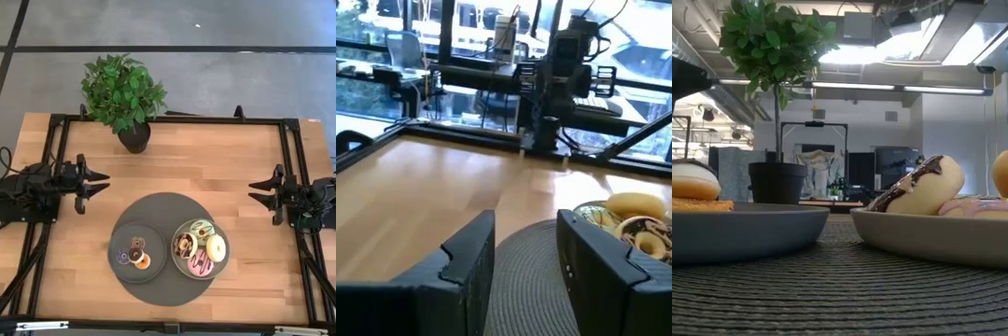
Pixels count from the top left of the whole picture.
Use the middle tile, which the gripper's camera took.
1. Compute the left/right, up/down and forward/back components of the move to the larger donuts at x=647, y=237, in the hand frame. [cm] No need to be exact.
17 cm right / 15 cm down / 23 cm forward
